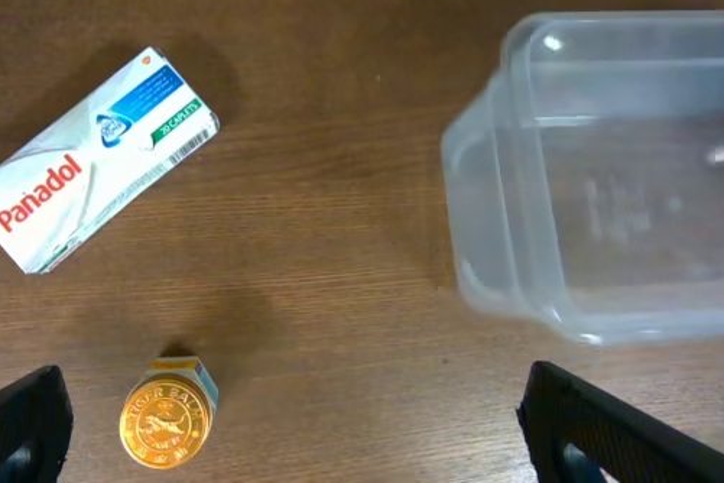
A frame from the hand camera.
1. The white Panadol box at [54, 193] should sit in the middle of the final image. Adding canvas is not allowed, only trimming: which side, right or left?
right
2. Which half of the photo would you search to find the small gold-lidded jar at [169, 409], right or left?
left
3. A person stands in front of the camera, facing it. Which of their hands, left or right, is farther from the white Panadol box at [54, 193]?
left
